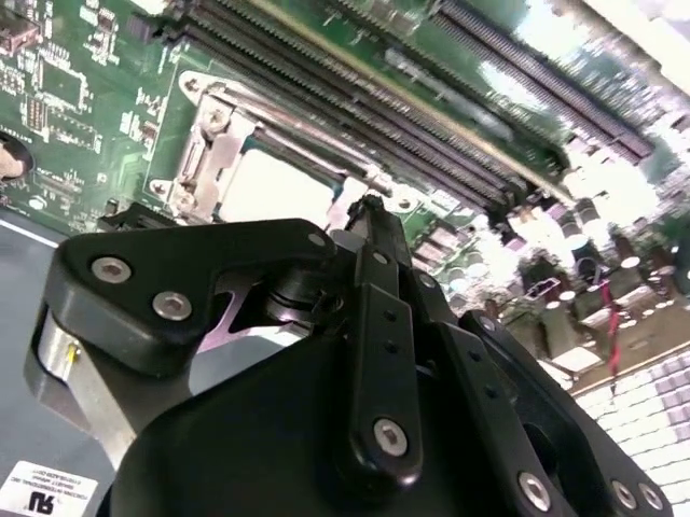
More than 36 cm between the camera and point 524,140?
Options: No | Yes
No
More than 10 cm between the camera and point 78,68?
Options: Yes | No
Yes
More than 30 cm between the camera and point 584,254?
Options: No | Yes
No
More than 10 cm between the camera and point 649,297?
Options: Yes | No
Yes
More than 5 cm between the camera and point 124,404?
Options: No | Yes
Yes
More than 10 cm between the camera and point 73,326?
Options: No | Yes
No
